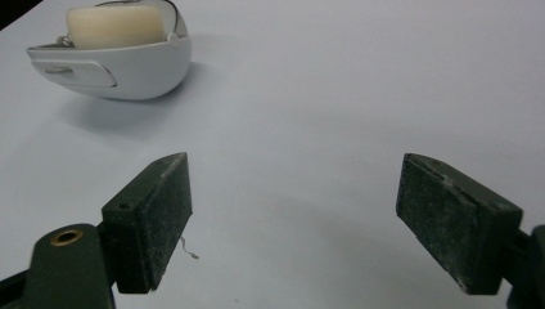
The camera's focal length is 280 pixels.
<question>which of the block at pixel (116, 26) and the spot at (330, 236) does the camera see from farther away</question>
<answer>The block at pixel (116, 26) is further away.</answer>
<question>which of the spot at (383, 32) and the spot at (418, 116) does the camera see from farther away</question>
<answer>The spot at (383, 32) is further away.</answer>
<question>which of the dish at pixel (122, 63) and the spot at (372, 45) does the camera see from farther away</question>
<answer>The spot at (372, 45) is further away.</answer>
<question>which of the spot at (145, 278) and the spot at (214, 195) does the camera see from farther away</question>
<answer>The spot at (214, 195) is further away.</answer>
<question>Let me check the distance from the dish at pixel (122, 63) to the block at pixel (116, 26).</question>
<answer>About 1.3 in, straight-line.</answer>
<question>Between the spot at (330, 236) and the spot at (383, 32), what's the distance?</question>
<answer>I'd say 6.7 in.</answer>
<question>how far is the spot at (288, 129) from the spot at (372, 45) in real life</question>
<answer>It comes to 3.9 in.</answer>
